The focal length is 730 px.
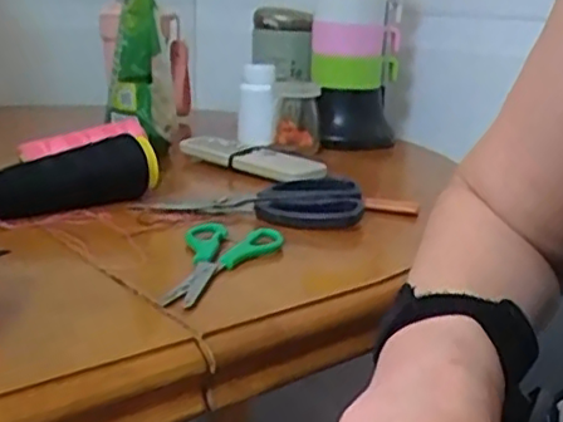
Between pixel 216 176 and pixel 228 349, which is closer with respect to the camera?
pixel 228 349

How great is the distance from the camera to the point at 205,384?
364 millimetres

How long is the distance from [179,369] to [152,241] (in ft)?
0.532

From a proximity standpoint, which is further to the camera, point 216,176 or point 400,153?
point 400,153

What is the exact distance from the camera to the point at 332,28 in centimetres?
77.1

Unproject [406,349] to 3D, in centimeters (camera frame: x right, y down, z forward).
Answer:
(5.2, 5.7, 29.9)

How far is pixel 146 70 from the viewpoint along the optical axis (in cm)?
68.2

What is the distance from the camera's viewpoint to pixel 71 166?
0.554m

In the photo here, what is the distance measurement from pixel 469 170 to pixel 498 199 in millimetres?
31

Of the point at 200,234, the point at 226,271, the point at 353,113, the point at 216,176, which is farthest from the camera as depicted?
the point at 353,113

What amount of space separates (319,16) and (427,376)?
1.926 feet

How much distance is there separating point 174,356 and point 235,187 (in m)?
0.329

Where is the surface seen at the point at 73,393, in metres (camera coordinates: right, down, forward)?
(-0.091, 0.080, 0.320)

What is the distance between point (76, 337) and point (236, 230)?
19.6cm

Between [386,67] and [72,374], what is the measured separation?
602mm

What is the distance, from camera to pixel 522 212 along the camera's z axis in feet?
1.165

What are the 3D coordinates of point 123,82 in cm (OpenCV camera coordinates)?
(-14.6, -11.9, 67.6)

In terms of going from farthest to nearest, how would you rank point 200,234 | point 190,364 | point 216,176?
1. point 216,176
2. point 200,234
3. point 190,364

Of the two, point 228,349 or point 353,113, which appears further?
point 353,113

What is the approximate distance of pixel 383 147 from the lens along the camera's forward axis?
0.823 m

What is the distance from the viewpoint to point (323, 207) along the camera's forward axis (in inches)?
21.13

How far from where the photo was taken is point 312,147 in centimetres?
78.2

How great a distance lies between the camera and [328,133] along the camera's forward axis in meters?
0.788
